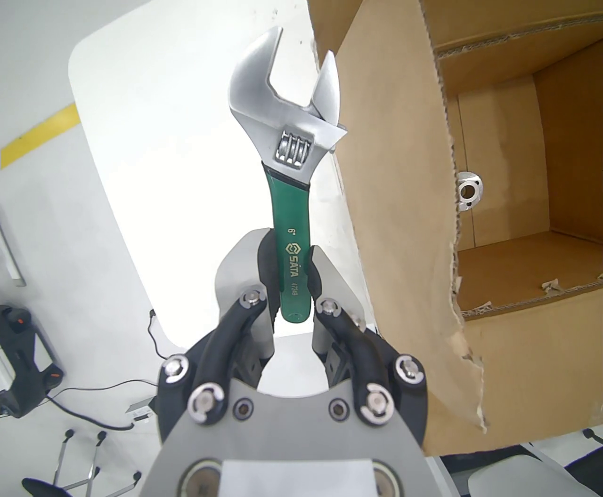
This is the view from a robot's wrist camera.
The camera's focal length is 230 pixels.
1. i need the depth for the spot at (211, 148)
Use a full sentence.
The distance from the camera to the spot at (211, 148) is 351 mm.
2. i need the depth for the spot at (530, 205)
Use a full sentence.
The distance from the camera to the spot at (530, 205) is 303 mm.
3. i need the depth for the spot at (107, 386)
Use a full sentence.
The distance from the camera to the spot at (107, 386) is 1375 mm.
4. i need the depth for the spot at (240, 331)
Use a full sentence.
The distance from the camera to the spot at (240, 331) is 79 mm.
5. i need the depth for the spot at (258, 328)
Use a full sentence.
The distance from the camera to the spot at (258, 328) is 87 mm.
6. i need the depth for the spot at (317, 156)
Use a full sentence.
The distance from the camera to the spot at (317, 156) is 100 mm.
